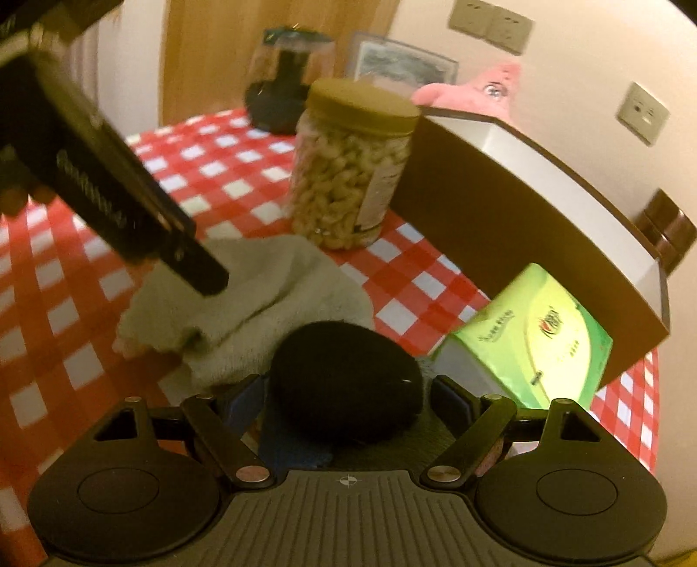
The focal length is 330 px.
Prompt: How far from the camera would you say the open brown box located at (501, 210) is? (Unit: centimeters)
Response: It's 26.1 centimeters away.

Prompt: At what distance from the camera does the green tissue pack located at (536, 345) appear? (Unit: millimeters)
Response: The camera is 165 millimeters from the green tissue pack located at (536, 345).

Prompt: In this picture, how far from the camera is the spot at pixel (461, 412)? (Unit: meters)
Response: Depth: 0.109 meters.

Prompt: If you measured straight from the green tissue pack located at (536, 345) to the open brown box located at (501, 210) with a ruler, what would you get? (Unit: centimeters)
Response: 14.7 centimeters or so.

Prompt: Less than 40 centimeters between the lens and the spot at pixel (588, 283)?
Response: Yes.

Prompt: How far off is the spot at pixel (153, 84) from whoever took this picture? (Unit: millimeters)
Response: Estimated at 368 millimeters.

